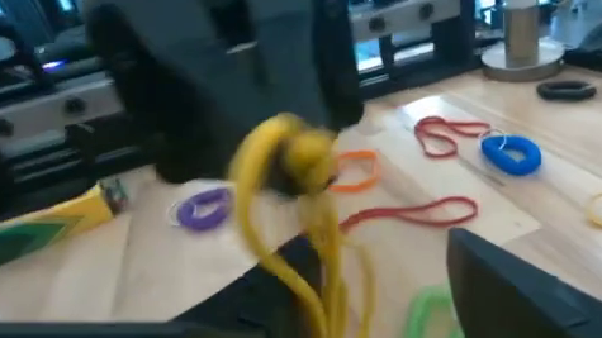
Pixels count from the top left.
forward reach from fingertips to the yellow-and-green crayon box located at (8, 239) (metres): 0.189
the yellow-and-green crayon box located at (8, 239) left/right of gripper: left
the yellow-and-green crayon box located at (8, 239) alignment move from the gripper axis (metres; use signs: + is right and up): -0.289, -0.108
